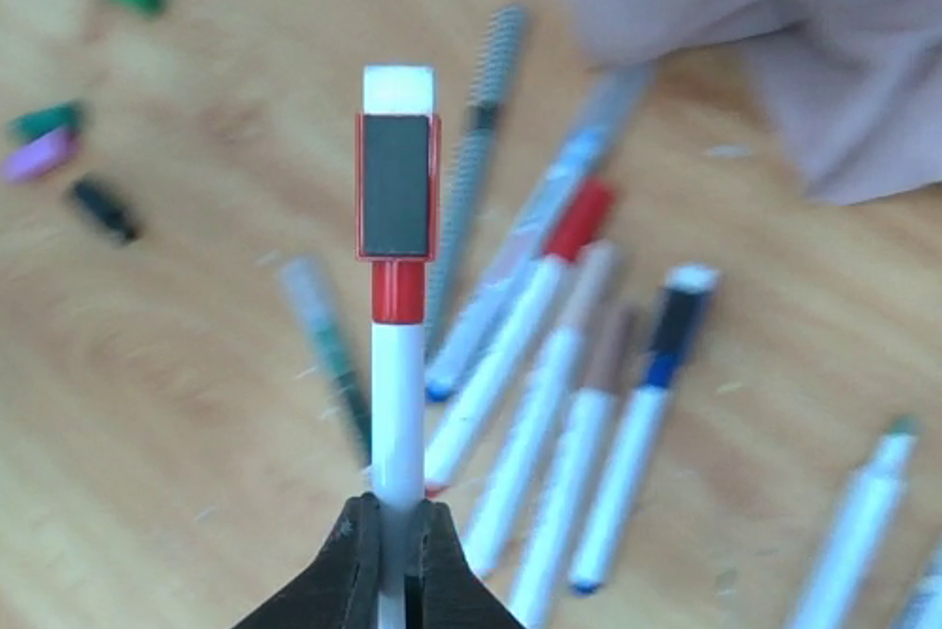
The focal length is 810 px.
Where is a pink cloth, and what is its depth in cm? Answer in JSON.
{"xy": [891, 48], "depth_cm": 22.9}
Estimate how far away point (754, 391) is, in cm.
25.8
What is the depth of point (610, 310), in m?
0.265
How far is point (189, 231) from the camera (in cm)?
32.5
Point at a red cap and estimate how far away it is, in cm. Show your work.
Pixel: (591, 204)
Opposite edges: (561, 258), (605, 183)
Size in the image = sqrt((605 - 561)^2 + (258 - 183)^2) = 87 px
Actual size: about 2.9 cm
Distance = focal length * actual size / size in the image = 810 * 2.9 / 87 = 27.0 cm
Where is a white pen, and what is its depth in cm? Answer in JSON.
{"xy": [874, 488], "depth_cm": 23.9}
